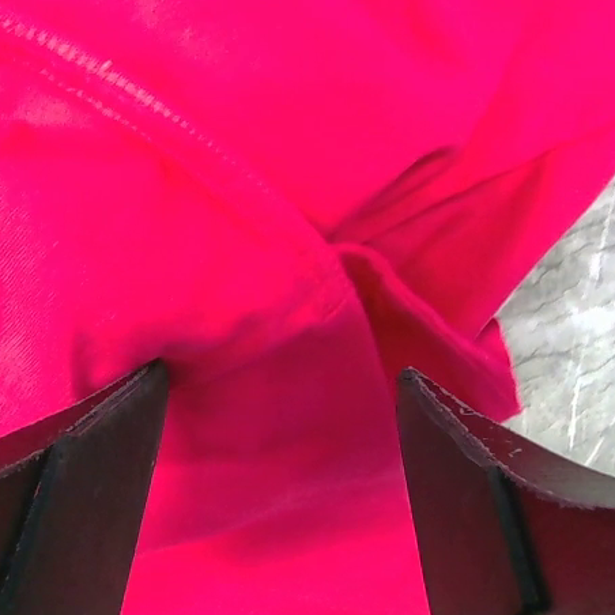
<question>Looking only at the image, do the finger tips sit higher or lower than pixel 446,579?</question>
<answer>higher</answer>
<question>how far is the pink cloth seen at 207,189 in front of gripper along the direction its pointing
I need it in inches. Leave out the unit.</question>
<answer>1.3</answer>
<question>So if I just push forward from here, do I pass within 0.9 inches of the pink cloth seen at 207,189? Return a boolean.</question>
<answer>false</answer>
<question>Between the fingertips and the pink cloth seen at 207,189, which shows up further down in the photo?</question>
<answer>the fingertips</answer>
